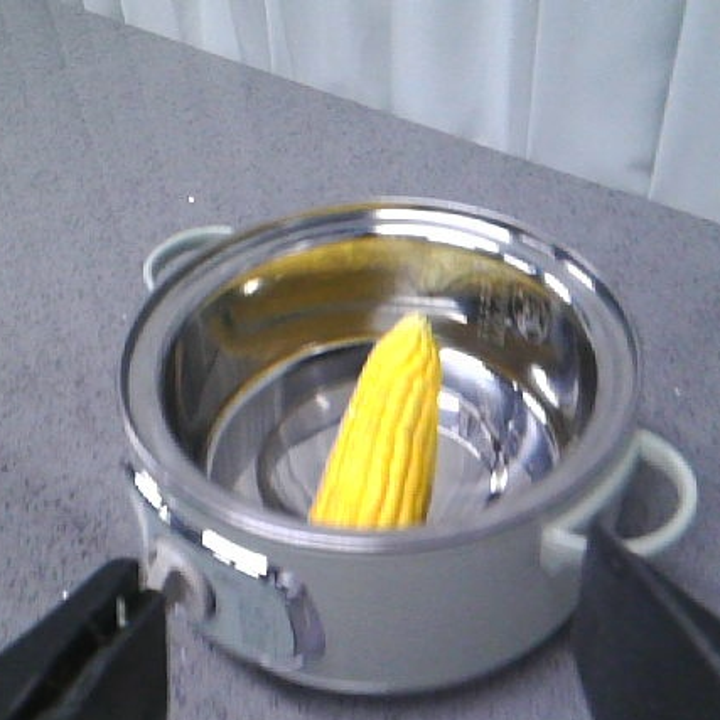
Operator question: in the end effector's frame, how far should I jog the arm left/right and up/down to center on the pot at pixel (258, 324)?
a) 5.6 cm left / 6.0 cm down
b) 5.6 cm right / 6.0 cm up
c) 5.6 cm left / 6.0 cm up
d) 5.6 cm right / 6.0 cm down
a)

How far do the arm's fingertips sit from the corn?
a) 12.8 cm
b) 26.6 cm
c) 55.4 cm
b)

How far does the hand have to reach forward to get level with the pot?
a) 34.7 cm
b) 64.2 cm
a)

